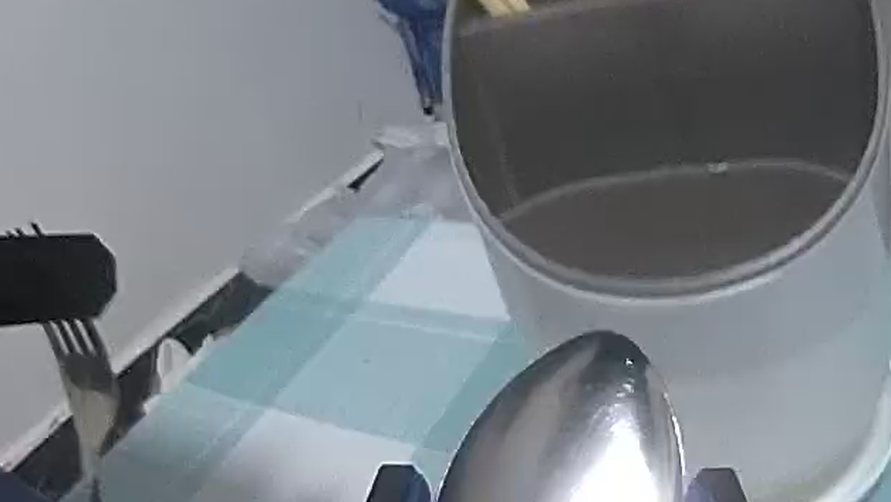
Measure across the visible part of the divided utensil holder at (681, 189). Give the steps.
Actual size ~ 9.6 cm
Edges: (468, 205), (883, 185)
Size in the image = sqrt((883 - 468)**2 + (205 - 185)**2) = 415 px
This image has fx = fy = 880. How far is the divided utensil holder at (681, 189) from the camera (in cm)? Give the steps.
Depth = focal length * actual size / size in the image = 880 * 9.6 / 415 = 20.4 cm
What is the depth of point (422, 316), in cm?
37.5
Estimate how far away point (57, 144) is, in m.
0.919
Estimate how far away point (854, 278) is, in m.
0.197
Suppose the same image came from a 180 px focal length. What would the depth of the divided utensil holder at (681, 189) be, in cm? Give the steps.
Depth = focal length * actual size / size in the image = 180 * 9.6 / 415 = 4.2 cm
